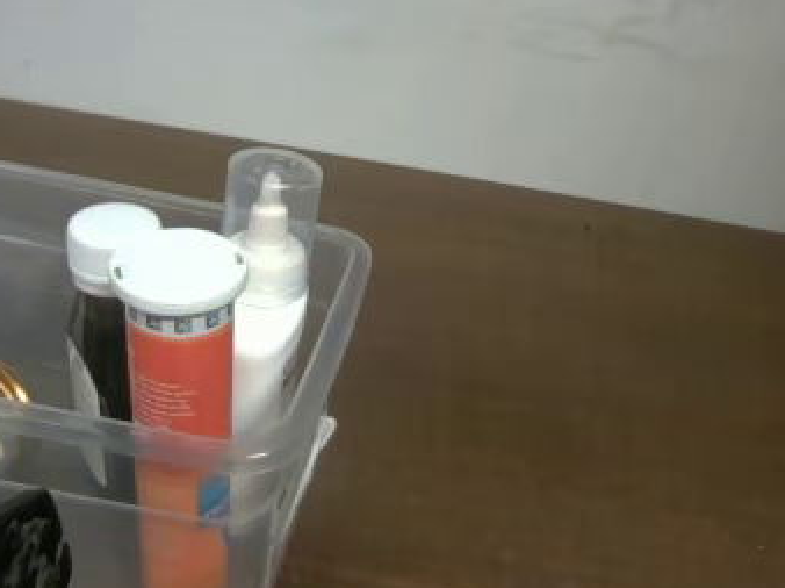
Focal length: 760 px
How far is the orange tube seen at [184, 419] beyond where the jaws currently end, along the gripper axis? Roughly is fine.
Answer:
0.09 m
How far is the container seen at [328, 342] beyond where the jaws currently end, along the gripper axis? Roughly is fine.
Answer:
0.14 m
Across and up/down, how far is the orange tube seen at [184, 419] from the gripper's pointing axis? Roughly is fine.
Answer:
Left by 0.07 m, down by 0.05 m
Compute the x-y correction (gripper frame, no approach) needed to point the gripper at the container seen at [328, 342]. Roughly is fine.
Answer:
Left by 0.03 m, down by 0.06 m
